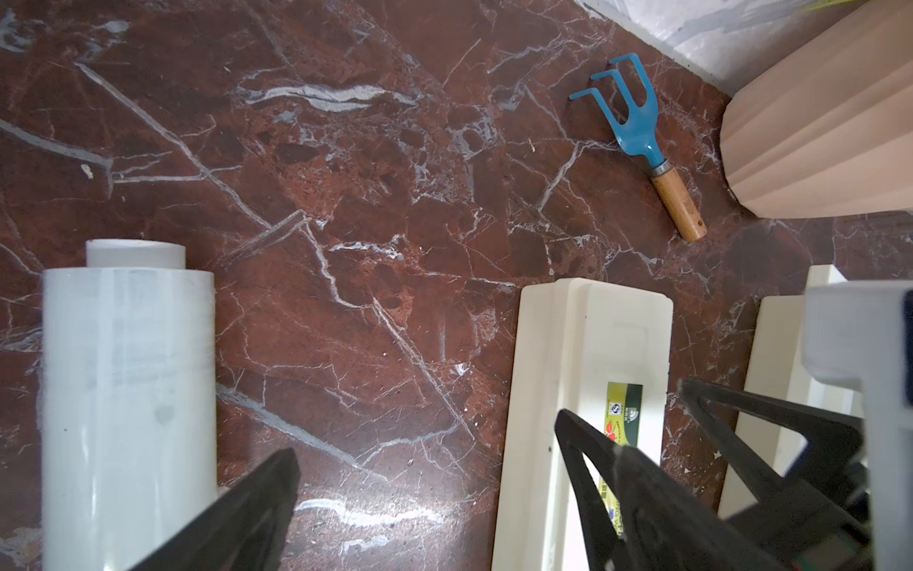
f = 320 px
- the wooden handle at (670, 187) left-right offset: Right 8.7 inches.
